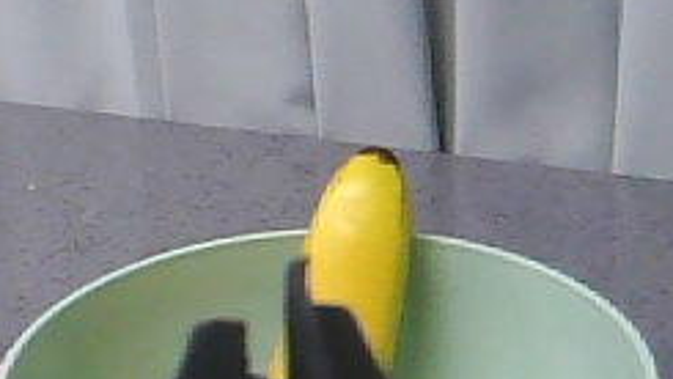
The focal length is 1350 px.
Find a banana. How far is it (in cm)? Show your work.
Pixel: (361, 229)
Endpoints: (306, 248), (406, 262)
Size in pixels = √((406 − 306)² + (262 − 248)²) = 101 px
True size ≈ 3.6 cm
Distance = focal length × true size ÷ size in pixels = 1350 × 3.6 ÷ 101 = 48.1 cm
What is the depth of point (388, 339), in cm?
46.7
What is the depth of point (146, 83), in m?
0.95
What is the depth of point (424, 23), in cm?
84.6
